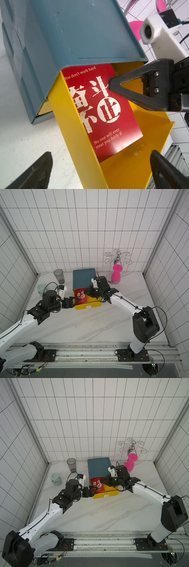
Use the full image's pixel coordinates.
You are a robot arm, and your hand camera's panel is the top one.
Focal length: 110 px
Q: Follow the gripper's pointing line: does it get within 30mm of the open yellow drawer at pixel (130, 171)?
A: No
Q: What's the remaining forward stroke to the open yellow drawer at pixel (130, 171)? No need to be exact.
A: About 2cm
